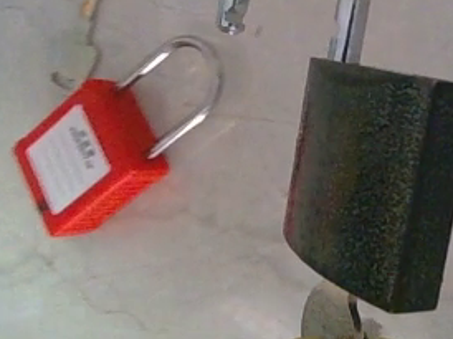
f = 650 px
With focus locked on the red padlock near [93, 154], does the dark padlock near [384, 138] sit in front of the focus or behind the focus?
in front of the focus
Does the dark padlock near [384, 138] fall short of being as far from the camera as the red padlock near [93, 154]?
yes
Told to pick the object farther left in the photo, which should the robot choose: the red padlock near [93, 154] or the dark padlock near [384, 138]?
the red padlock
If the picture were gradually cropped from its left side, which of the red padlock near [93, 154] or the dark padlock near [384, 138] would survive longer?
the dark padlock
